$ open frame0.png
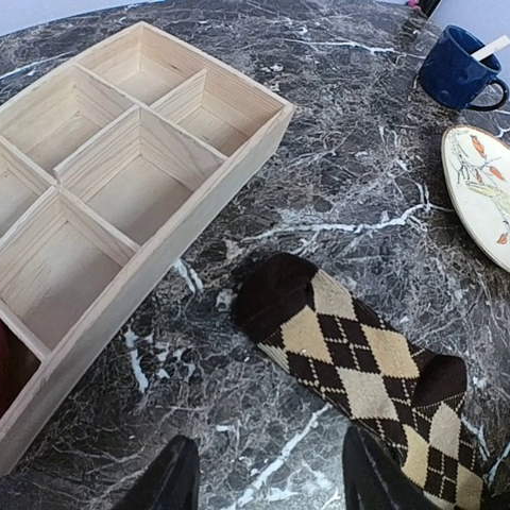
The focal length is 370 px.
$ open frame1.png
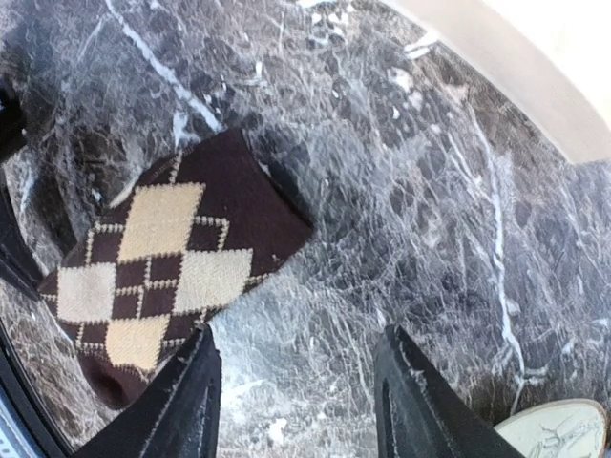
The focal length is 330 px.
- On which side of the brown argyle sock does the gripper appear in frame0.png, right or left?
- Left.
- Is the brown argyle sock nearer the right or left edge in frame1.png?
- Left.
